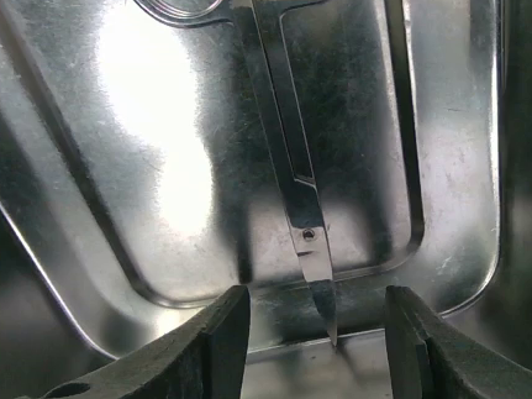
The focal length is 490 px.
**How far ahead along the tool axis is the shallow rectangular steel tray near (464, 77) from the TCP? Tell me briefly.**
Roughly 3.0 centimeters ahead of the tips.

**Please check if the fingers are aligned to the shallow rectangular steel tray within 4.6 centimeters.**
Nope

